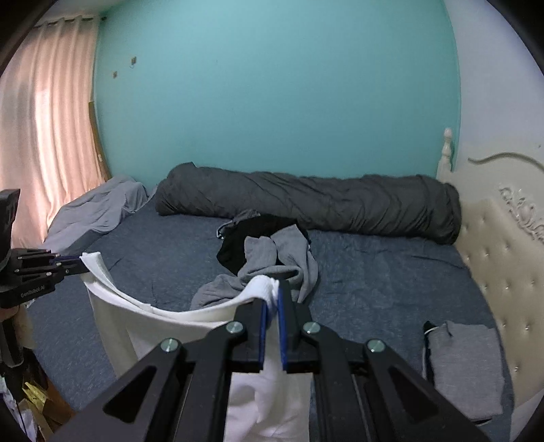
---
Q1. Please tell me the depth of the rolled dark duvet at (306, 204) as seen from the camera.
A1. 1002 mm

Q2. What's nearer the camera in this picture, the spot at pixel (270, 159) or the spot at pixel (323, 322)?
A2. the spot at pixel (323, 322)

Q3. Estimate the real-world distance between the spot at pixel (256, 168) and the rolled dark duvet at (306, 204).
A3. 469 mm

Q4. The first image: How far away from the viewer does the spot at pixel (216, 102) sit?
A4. 1079 mm

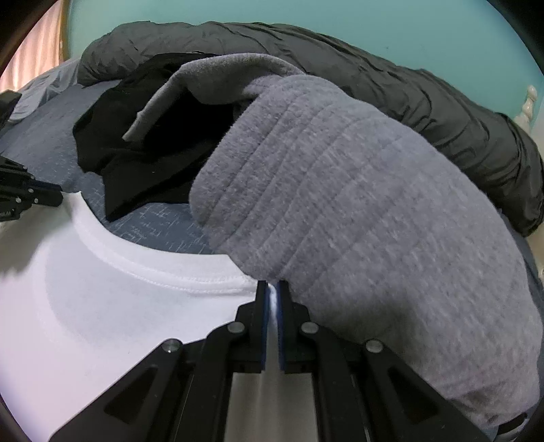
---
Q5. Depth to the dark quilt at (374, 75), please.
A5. 322 mm

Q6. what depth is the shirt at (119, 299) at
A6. 119 mm

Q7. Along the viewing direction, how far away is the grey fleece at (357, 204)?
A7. 87 mm

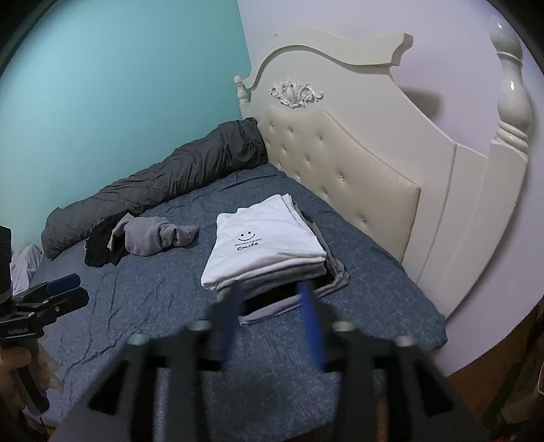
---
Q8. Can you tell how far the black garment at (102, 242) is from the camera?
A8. 795 mm

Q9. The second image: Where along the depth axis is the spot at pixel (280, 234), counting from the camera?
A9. 111 mm

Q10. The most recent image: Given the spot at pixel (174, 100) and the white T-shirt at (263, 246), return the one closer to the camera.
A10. the white T-shirt at (263, 246)

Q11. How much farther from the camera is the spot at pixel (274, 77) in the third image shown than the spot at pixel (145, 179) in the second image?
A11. 505 mm

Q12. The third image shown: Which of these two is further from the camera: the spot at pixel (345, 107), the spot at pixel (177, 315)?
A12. the spot at pixel (177, 315)

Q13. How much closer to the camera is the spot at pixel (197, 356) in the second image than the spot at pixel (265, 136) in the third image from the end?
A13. 1086 mm

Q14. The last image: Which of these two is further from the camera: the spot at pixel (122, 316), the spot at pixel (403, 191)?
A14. the spot at pixel (122, 316)

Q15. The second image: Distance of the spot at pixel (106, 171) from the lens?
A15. 157 mm

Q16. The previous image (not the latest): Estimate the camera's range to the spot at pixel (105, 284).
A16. 121 mm

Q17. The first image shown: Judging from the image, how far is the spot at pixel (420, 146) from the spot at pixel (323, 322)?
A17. 1090 mm

